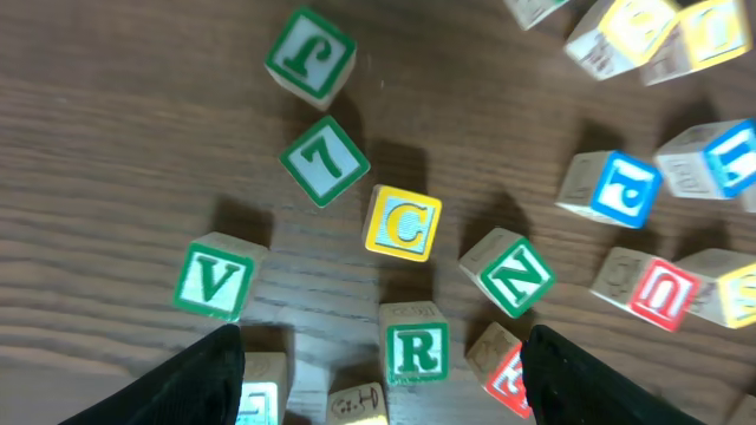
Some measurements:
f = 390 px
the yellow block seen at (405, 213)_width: 3.0 centimetres
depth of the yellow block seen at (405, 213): 17.2 centimetres
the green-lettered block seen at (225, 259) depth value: 16.6 centimetres
